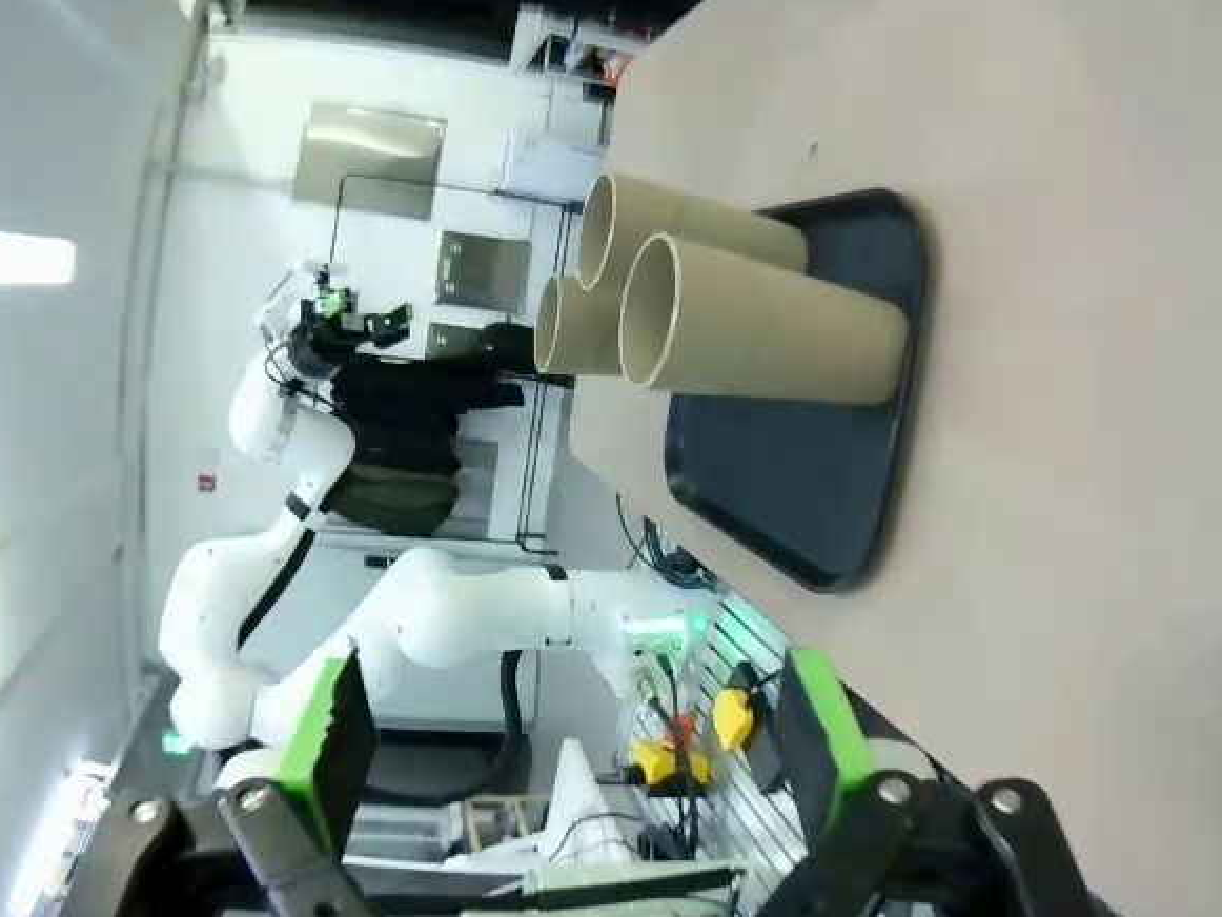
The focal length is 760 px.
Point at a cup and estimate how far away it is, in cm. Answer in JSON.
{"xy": [714, 324], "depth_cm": 37.5}
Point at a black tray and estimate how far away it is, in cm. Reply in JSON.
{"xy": [793, 478], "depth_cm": 53.4}
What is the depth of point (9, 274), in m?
2.324
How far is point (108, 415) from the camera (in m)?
3.508
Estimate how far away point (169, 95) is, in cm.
352.7
